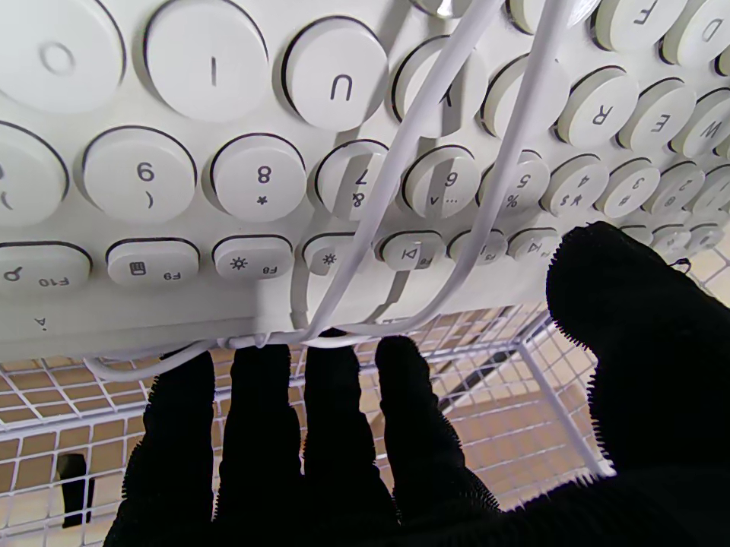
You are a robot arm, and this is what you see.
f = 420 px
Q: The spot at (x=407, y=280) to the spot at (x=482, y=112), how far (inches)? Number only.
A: 1.6
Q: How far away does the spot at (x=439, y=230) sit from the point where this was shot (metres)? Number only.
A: 0.092
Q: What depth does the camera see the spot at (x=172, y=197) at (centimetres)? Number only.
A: 6.5
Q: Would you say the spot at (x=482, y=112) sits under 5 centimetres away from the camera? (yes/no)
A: no
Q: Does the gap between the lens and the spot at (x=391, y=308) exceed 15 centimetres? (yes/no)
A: no
